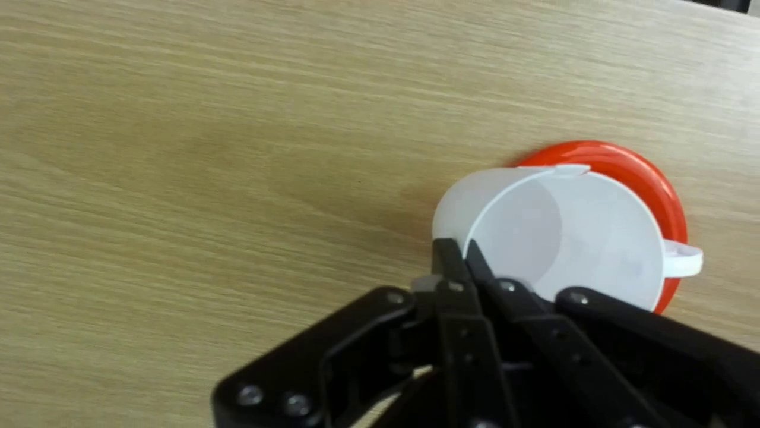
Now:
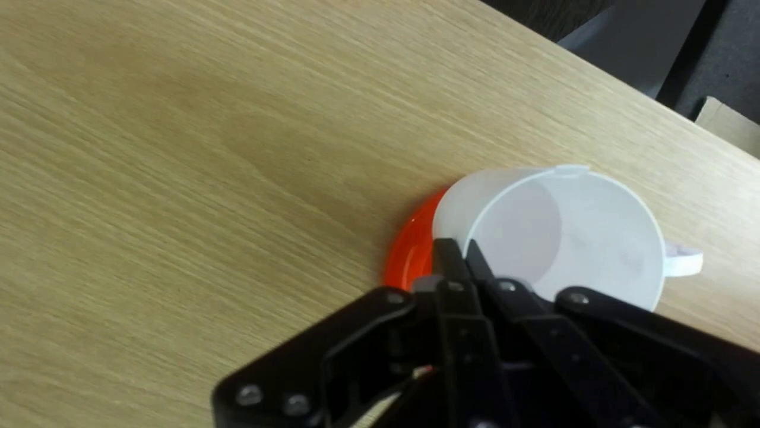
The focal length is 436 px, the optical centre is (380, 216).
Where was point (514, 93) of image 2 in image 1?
[556, 48]
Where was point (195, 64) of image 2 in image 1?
[220, 119]
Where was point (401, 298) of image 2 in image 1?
on the gripper
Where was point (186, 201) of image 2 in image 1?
[253, 255]
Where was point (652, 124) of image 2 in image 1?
[719, 35]
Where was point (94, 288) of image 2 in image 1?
[195, 358]
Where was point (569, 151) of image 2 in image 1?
[629, 94]
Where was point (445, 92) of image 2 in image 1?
[481, 70]
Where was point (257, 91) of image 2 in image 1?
[289, 128]
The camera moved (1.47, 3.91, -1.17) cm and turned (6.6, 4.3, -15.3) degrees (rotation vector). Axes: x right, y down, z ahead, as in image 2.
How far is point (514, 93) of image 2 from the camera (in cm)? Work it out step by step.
In image 1: (556, 48)
Lens distortion: small
Without the rotation = (556, 48) rotated by (-6.6, -4.3, 15.3) degrees = (544, 151)
Shift in y = 151 − 93 = 58 px
Pixels from centre = 151 − 216 = -65 px
Depth = (focal length × move down − pixels from centre × move ahead) / shift = (436 × 3.91 − (-65) × (-1.17)) / 58 = (1704.76 − 76.05) / 58 = 1628.71 / 58 = 28.1 cm
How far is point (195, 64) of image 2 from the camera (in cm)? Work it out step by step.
In image 1: (220, 119)
Lens distortion: small
Without the rotation = (220, 119) rotated by (-6.6, -4.3, 15.3) degrees = (212, 125)
Shift in y = 125 − 64 = 61 px
Pixels from centre = 125 − 216 = -91 px
Depth = (focal length × move down − pixels from centre × move ahead) / shift = (436 × 3.91 − (-91) × (-1.17)) / 61 = (1704.76 − 106.47) / 61 = 1598.29 / 61 = 26.2 cm
